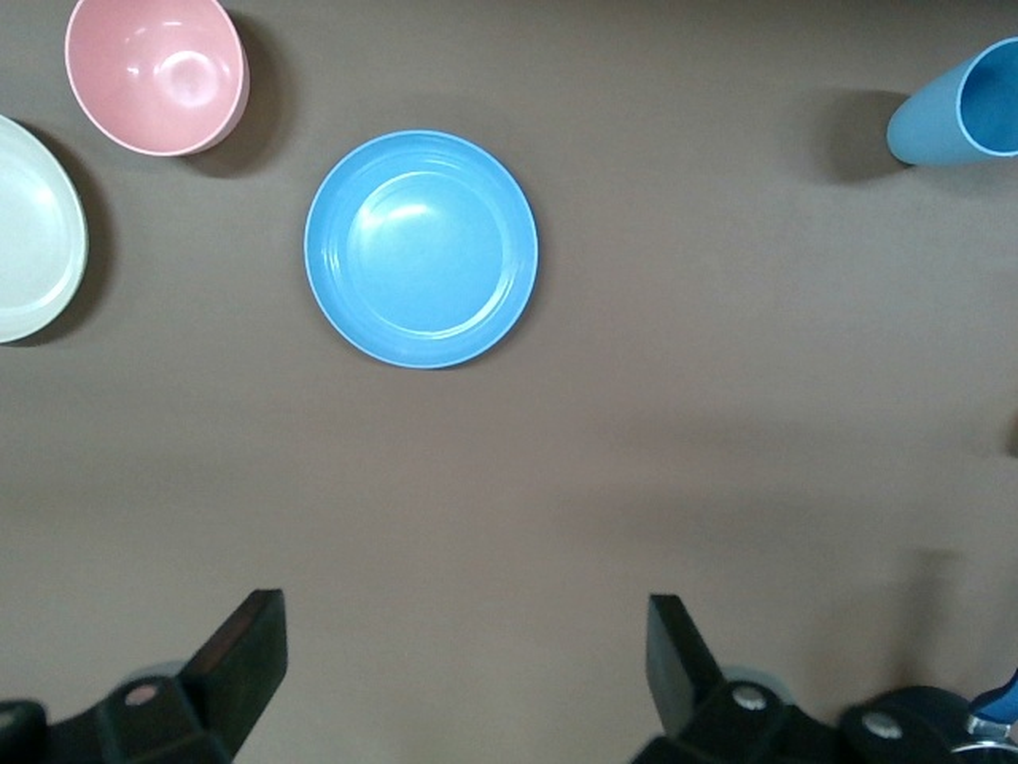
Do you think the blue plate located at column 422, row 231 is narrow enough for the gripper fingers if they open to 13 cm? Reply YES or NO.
NO

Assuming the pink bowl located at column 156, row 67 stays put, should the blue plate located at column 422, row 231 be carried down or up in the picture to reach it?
Up

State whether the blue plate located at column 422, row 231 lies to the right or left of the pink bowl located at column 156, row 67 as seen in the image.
Right

